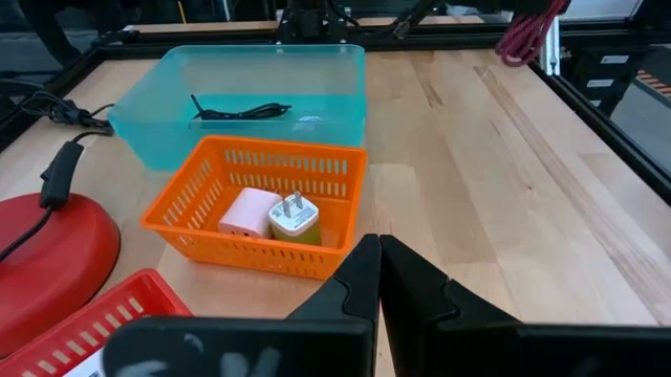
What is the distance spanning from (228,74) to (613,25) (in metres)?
0.677

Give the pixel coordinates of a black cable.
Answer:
[269,110]

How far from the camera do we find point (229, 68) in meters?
0.460

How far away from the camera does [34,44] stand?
9.130 feet

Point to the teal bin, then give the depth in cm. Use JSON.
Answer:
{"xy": [252, 79], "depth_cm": 46.8}

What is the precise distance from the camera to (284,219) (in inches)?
10.15

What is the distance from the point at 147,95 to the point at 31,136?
17.1 cm

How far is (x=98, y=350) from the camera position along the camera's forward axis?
195 mm

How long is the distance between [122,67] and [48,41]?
2.404 meters

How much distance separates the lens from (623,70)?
0.618 metres

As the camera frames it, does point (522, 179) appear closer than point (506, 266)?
No

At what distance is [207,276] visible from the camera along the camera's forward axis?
0.270 m

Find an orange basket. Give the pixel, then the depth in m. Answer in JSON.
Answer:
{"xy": [262, 209], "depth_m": 0.277}

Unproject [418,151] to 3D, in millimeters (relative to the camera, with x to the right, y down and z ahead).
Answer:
(91, -47, 385)

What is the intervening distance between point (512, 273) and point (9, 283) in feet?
1.214

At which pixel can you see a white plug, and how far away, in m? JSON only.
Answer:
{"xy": [294, 215], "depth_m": 0.262}

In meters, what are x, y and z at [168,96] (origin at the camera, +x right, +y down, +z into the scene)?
(-0.211, -0.119, 0.418)

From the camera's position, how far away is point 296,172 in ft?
1.040

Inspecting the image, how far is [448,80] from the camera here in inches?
20.26

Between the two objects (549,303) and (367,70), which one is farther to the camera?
(367,70)

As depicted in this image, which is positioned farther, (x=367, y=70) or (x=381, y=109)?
(x=367, y=70)
